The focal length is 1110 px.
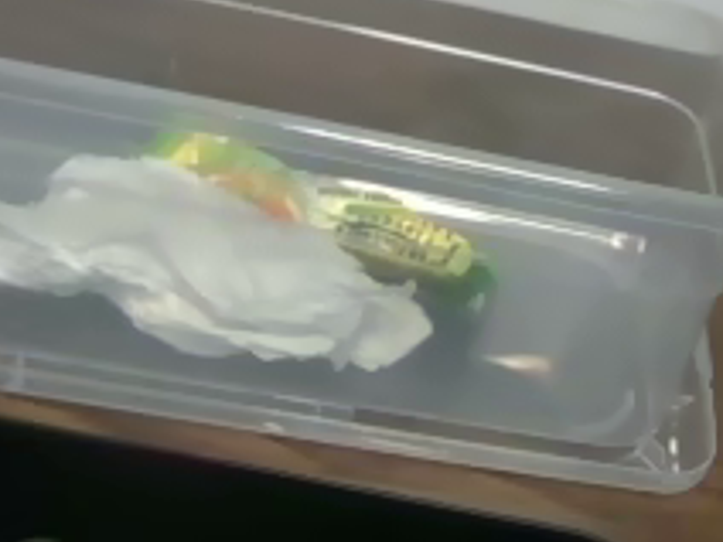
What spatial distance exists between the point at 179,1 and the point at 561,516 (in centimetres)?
21.7

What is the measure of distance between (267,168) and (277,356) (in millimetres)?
62

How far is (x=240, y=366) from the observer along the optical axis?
0.34m

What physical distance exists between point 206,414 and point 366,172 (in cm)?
9.5

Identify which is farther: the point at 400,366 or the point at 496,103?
the point at 496,103

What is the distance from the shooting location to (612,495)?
0.33 meters

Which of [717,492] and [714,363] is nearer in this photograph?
[717,492]

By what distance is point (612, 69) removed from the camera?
1.219ft

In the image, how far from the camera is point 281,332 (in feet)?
1.08

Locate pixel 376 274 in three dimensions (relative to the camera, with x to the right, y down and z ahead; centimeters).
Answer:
(0.6, 0.1, 31.9)

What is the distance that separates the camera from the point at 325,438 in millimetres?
333

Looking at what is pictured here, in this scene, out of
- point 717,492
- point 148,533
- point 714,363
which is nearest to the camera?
point 148,533

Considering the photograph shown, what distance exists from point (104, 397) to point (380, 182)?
0.11 metres

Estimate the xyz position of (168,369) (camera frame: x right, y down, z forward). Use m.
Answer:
(-0.053, 0.028, 0.338)

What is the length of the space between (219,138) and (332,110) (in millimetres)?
131

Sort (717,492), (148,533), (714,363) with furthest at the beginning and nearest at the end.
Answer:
(714,363)
(717,492)
(148,533)

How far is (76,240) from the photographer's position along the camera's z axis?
0.33m

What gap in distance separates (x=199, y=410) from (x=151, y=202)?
0.06 metres

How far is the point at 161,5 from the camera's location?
1.305ft

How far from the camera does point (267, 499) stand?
264 mm

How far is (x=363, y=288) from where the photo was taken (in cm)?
32.4

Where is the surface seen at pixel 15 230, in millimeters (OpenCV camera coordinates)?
(-92, -12, 326)

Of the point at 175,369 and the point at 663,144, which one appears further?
the point at 663,144
